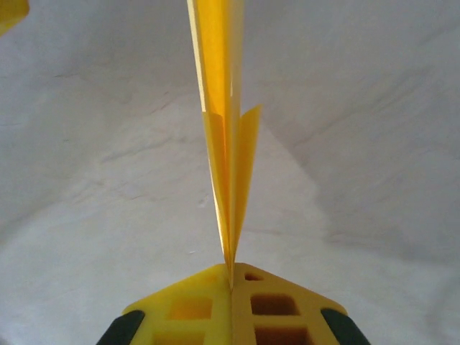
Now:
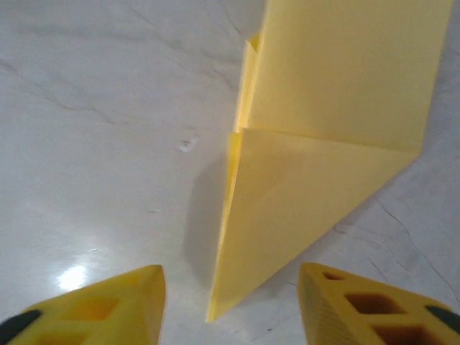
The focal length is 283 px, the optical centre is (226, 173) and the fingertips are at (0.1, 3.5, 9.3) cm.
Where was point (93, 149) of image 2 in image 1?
[148, 220]
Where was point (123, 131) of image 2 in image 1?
[163, 204]
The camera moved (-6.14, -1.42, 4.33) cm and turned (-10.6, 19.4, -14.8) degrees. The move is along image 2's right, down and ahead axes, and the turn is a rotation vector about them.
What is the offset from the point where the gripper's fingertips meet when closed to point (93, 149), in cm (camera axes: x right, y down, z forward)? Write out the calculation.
In image 1: (148, 220)
Lens distortion: small
Without the rotation = (148, 220) rotated by (10.6, -19.4, 14.8) degrees = (27, 132)
Disparity in x = 27 − 93 = -66 px
Pixels from centre = 27 − 226 = -199 px
Depth = (focal length × move right − pixels from centre × move ahead) / disparity = (283 × (-6.14) − (-199) × 4.33) / (-66) = (-1737.62 − (-861.67)) / (-66) = -875.95 / (-66) = 13.3 cm
Right of the camera = (x − centre x) × depth / focal length = (93 − 226) × 13.3 / 283 = -6.3 cm
Down from the camera = (y − centre y) × depth / focal length = (149 − 173) × 13.3 / 283 = -1.1 cm
From the fingertips = (right, down, depth) − fingertips = (-6.3, -1.1, 13.3) − (0.1, 3.5, 9.3) = (-6.4, -4.6, 4.0) cm
Would closing now pinch that exact spot? no
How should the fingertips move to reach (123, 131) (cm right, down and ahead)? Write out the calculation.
In image 1: (163, 204)
Lens distortion: small
Without the rotation = (163, 204) rotated by (10.6, -19.4, 14.8) degrees = (50, 119)
Disparity in x = 50 − 123 = -73 px
Pixels from centre = 50 − 226 = -176 px
Depth = (focal length × move right − pixels from centre × move ahead) / disparity = (283 × (-6.14) − (-176) × 4.33) / (-73) = (-1737.62 − (-762.08)) / (-73) = -975.54 / (-73) = 13.4 cm
Right of the camera = (x − centre x) × depth / focal length = (123 − 226) × 13.4 / 283 = -4.9 cm
Down from the camera = (y − centre y) × depth / focal length = (131 − 173) × 13.4 / 283 = -2.0 cm
From the fingertips = (right, down, depth) − fingertips = (-4.9, -2.0, 13.4) − (0.1, 3.5, 9.3) = (-5.0, -5.5, 4.1) cm
Would closing now pinch that exact spot? no
